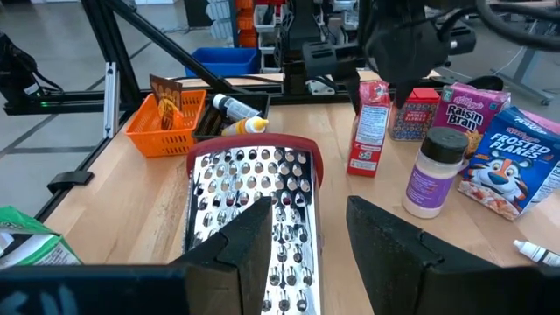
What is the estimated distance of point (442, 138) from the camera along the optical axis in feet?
1.018

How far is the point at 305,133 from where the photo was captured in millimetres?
539

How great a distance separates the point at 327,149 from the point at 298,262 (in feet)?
0.962

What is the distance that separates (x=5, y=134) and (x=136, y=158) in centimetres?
268.0

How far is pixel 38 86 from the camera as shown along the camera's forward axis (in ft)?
2.118

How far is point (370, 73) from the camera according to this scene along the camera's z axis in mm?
729

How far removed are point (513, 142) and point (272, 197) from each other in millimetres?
292

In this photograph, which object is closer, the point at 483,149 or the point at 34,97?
the point at 483,149

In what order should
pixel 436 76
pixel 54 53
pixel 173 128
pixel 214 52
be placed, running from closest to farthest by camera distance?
pixel 173 128 → pixel 436 76 → pixel 214 52 → pixel 54 53

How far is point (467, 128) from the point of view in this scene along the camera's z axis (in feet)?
1.289

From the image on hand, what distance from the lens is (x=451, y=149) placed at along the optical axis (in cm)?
29.8

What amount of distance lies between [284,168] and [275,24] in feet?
6.831

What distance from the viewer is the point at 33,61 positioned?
0.631 metres

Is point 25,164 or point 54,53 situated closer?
point 25,164

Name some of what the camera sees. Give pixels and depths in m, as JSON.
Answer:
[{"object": "blue bin", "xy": [222, 60], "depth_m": 2.426}]

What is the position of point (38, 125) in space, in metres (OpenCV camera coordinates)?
(-2.077, -0.286, 2.383)

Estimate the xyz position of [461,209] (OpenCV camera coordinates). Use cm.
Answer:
(24.3, 6.8, 37.7)

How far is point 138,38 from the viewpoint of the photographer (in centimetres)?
402.6
